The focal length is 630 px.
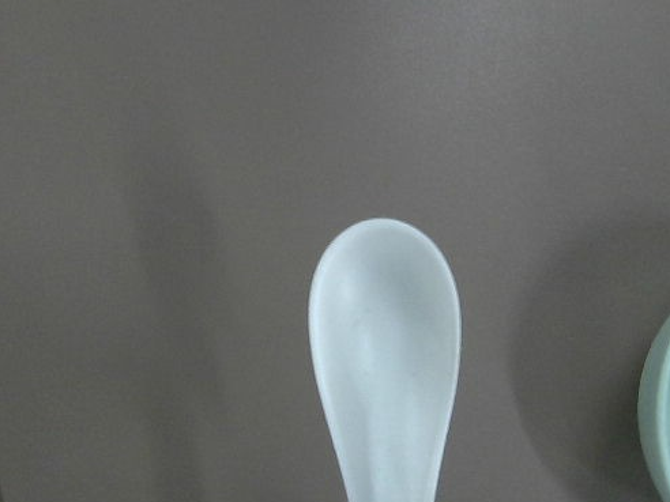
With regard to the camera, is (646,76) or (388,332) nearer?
(388,332)

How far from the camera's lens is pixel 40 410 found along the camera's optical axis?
0.885 feet

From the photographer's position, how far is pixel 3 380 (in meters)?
0.272

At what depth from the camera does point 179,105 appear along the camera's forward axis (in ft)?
0.950

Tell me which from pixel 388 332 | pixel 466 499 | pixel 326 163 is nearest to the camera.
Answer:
pixel 388 332

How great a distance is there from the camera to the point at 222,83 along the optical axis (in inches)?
11.46

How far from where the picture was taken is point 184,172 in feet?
0.935

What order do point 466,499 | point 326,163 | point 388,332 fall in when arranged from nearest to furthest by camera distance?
point 388,332 < point 466,499 < point 326,163

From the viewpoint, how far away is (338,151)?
285 mm

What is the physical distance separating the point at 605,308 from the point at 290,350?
0.137m

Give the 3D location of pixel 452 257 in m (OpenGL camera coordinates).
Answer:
(0.052, -0.003, -0.277)

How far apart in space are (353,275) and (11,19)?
232 mm

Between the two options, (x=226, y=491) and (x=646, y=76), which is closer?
(x=226, y=491)

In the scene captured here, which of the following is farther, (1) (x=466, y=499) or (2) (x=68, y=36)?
(2) (x=68, y=36)

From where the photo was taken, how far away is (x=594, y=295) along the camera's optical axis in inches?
10.78

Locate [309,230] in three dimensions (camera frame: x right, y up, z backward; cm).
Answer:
(-1.1, 0.9, -28.0)

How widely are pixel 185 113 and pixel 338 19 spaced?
0.083 m

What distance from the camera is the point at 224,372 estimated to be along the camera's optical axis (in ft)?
0.890

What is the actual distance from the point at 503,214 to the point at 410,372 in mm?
142

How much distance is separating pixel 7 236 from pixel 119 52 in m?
0.097

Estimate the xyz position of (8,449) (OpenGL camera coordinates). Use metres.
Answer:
(-0.136, -0.083, -0.267)

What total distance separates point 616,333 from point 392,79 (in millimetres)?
150

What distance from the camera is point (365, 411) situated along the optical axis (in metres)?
0.153
